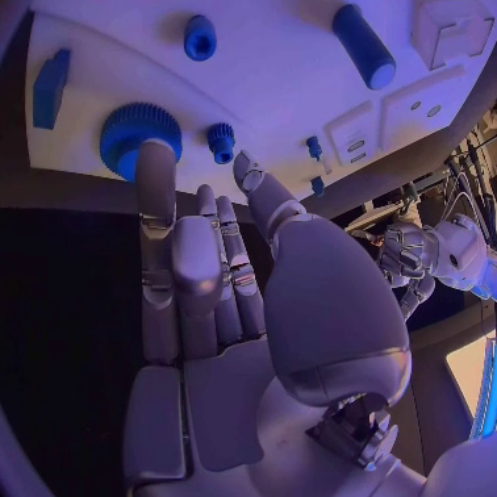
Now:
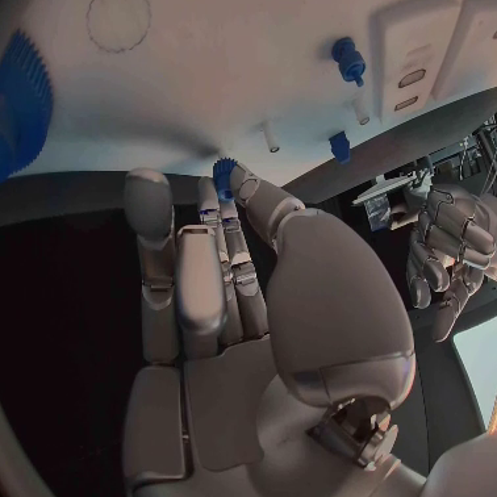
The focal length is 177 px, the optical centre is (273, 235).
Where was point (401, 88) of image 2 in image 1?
[350, 152]
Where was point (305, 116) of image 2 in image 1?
[294, 170]
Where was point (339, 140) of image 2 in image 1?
[317, 181]
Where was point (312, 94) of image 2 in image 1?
[297, 160]
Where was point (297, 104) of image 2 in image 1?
[289, 165]
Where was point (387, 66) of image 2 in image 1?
[337, 144]
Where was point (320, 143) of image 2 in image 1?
[302, 184]
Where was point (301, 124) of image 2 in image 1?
[291, 174]
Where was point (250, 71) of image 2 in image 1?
[266, 154]
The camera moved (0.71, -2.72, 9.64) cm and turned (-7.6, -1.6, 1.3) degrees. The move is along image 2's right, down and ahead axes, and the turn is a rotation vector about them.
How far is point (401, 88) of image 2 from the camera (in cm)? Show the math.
In image 1: (350, 152)
Lens distortion: too large to triangulate
Depth by eye ~ 9.8 cm
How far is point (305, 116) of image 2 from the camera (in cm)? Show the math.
In image 1: (294, 170)
Lens distortion: too large to triangulate
Depth by eye ~ 12.5 cm
